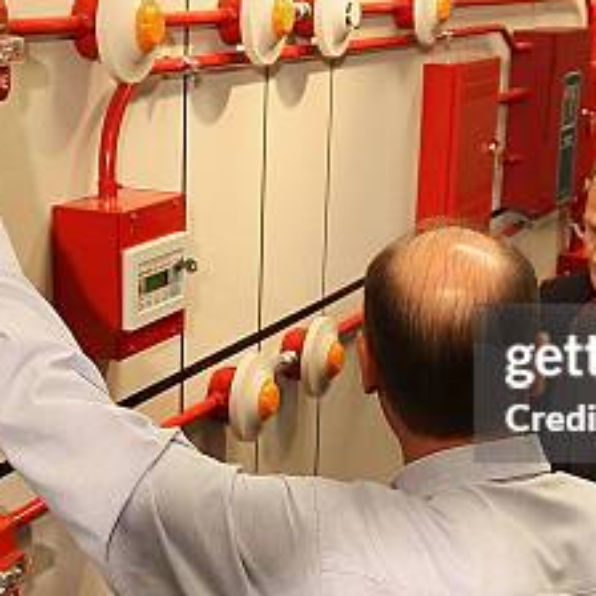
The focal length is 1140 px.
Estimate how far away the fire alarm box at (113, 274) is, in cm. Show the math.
Edge pixels: (121, 188), (121, 361)
True size ≈ 22.6 cm
Size in the image = 361 - 188 = 173 px
Distance from the camera = focal length × true size / size in the image = 1140 × 22.6 / 173 = 148.9 cm
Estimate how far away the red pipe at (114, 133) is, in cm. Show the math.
Edge pixels: (122, 83), (105, 200)
True size ≈ 15.8 cm
Size in the image = √((122 - 105)² + (200 - 83)²) = 118 px
Distance from the camera = focal length × true size / size in the image = 1140 × 15.8 / 118 = 152.6 cm
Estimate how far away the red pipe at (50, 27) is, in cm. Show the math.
Edge pixels: (9, 26), (81, 26)
True size ≈ 8.9 cm
Size in the image = 81 - 9 = 72 px
Distance from the camera = focal length × true size / size in the image = 1140 × 8.9 / 72 = 140.9 cm
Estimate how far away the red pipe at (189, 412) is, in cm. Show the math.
Edge pixels: (162, 426), (222, 395)
True size ≈ 11.1 cm
Size in the image = √((222 - 162)² + (426 - 395)²) = 68 px
Distance from the camera = focal length × true size / size in the image = 1140 × 11.1 / 68 = 186.1 cm
